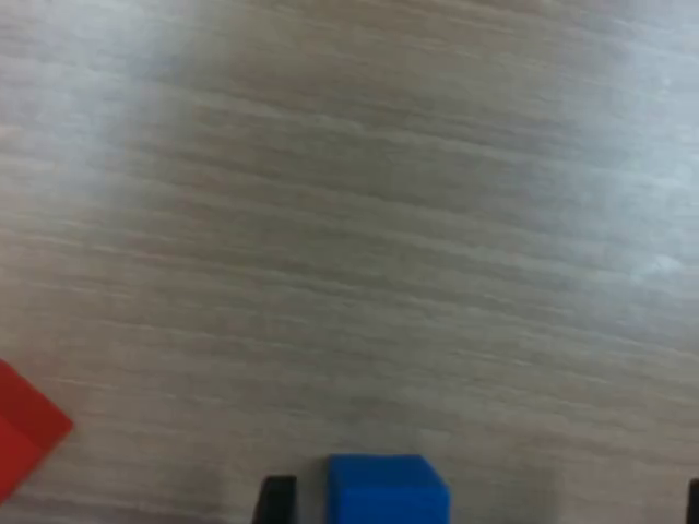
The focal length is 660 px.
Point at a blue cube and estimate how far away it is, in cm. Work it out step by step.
Location: (389, 500)
Edges: (327, 489), (447, 489)
Apparent span = 447 - 327 = 120 px
Real span ~ 2.9 cm
Depth = focal length * real span / apparent span = 660 * 2.9 / 120 = 15.9 cm
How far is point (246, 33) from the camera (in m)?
0.169
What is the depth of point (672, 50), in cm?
18.0
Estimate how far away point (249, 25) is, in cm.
16.9
